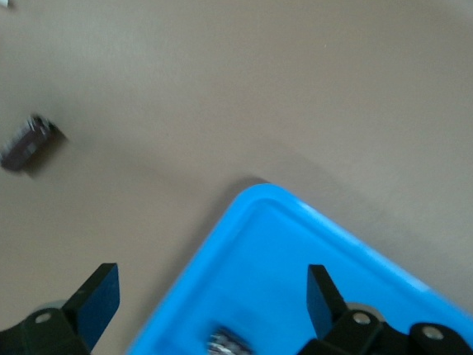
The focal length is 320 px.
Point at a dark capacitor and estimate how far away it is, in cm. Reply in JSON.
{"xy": [25, 143], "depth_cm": 32.8}
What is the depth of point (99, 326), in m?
0.130
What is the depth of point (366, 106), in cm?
34.5
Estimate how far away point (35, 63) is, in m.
0.352
